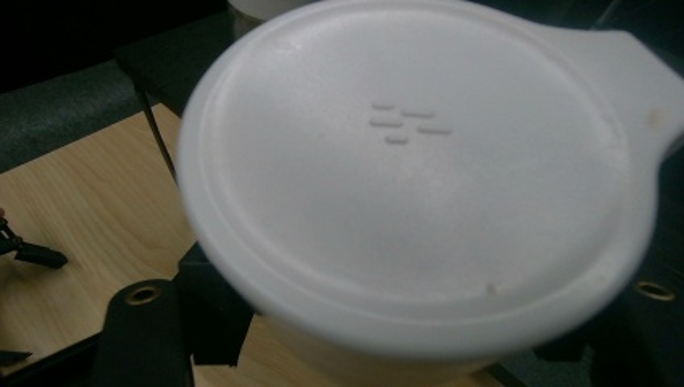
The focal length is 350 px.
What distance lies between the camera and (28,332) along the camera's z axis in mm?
337

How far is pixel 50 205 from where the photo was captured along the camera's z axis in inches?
16.39

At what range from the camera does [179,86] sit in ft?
0.72

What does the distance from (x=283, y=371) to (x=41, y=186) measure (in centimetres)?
37.3

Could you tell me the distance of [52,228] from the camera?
40.1 centimetres

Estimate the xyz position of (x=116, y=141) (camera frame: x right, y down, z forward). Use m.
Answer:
(-0.314, -0.073, 0.488)

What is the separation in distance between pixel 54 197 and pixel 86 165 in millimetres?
56

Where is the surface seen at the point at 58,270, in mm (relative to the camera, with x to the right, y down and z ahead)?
(-304, 83, 375)

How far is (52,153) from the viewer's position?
45.9 centimetres

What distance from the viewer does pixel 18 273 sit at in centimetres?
36.7

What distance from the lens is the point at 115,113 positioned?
93.1cm

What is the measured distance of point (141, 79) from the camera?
0.740ft

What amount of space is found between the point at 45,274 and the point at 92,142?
19.4 cm

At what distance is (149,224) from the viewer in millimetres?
422

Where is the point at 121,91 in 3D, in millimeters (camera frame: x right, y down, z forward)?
(-617, -287, 979)
